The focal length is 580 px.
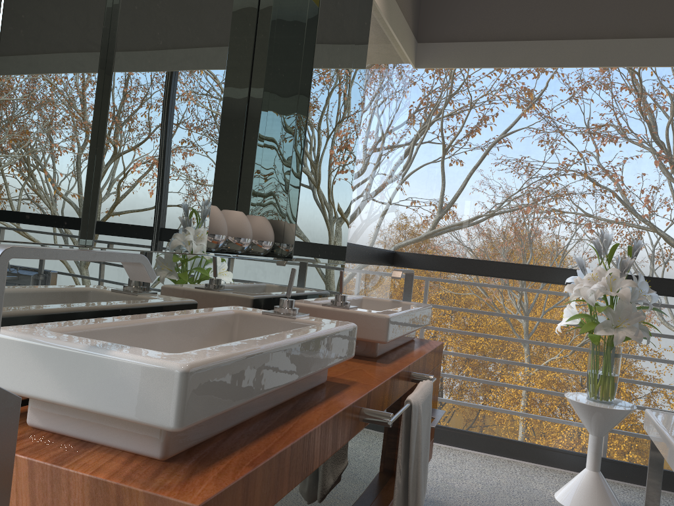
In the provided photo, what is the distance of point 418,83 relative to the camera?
6.21 metres

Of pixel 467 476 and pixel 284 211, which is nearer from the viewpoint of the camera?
pixel 284 211

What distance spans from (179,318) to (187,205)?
293 millimetres

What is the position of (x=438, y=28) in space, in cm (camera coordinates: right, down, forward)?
(60, -130, 347)

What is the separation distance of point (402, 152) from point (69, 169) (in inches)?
178

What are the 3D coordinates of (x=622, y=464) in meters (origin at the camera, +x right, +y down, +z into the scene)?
(1.50, 1.14, 3.06)

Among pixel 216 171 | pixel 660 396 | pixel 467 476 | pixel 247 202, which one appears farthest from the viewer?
pixel 660 396

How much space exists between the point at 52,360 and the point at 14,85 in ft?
1.47

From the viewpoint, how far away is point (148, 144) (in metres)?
1.22

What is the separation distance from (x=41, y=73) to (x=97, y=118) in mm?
143

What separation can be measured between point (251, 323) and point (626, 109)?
4.68 metres

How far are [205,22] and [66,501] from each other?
1060 millimetres

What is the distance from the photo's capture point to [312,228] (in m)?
2.14

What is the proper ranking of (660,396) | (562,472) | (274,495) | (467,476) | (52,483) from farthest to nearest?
(660,396) > (562,472) > (467,476) > (274,495) > (52,483)

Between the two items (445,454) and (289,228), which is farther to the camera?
(445,454)

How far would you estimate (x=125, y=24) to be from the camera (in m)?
1.12

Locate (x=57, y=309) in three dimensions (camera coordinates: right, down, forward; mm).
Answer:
(-506, 114, 1058)

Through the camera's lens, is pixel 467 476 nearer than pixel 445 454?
Yes

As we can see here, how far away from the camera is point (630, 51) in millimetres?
3106

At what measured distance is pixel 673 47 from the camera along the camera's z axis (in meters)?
3.04

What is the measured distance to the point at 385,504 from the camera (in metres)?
1.71

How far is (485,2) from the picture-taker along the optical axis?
3.38 metres

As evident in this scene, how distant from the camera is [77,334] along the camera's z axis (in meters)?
0.95
